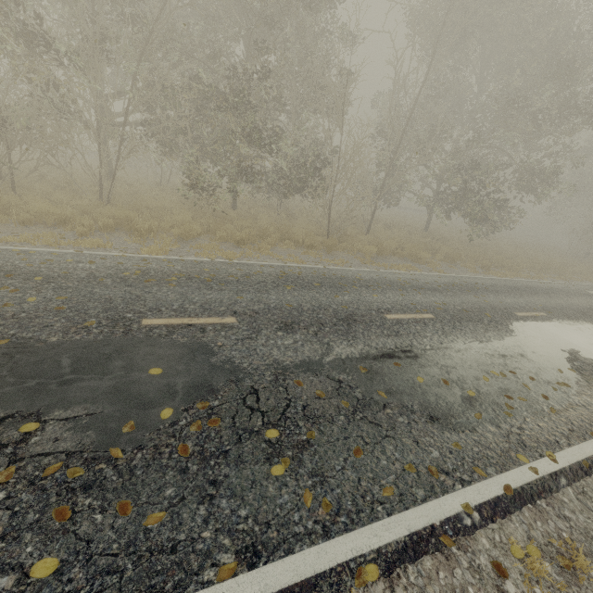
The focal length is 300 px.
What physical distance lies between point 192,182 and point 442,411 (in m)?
12.0

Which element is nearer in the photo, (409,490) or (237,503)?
(237,503)

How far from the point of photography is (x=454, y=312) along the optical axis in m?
7.96

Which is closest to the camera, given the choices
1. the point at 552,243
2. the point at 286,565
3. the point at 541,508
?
the point at 286,565

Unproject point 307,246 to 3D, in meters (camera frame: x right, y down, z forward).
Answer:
(0.44, -2.03, 12.17)

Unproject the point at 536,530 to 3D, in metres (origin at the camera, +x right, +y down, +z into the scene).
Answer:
(2.52, 2.46, 3.12)

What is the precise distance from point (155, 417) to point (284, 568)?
6.19 feet

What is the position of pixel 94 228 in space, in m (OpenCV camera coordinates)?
(-5.93, -2.00, 8.69)

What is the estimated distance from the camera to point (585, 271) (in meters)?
20.7

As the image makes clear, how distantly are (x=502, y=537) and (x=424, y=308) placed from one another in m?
5.47

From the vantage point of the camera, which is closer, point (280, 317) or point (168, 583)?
point (168, 583)

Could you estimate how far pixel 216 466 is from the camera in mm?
2887

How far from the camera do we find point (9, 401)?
9.94 ft

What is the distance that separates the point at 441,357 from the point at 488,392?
3.08 ft

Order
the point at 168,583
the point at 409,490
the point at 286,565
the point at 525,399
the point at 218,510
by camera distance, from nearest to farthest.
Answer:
1. the point at 168,583
2. the point at 286,565
3. the point at 218,510
4. the point at 409,490
5. the point at 525,399

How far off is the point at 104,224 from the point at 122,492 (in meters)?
8.93

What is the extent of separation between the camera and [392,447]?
139 inches

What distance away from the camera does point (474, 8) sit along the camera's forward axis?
1480 centimetres

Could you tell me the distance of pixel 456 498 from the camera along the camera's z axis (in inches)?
124

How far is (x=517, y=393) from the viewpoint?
510 cm

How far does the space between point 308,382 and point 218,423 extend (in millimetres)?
1412

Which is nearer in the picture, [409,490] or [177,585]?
[177,585]
